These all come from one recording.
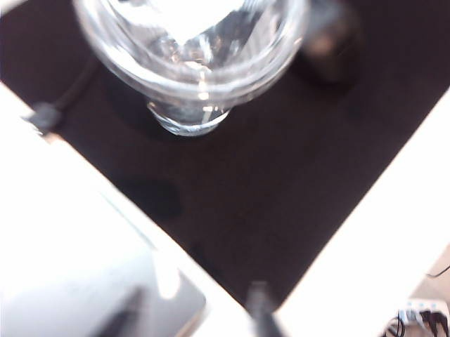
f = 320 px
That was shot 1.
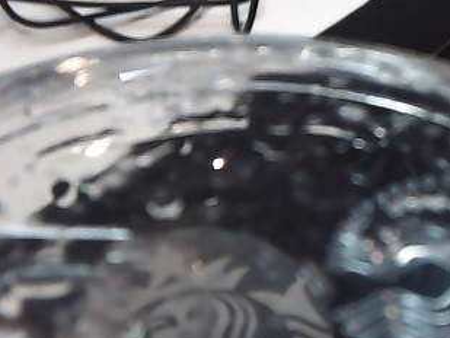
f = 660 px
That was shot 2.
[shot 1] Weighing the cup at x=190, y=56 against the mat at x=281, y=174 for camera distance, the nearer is the cup.
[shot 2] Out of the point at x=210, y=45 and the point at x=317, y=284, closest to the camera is the point at x=317, y=284.
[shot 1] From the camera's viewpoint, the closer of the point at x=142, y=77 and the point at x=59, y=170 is the point at x=142, y=77.
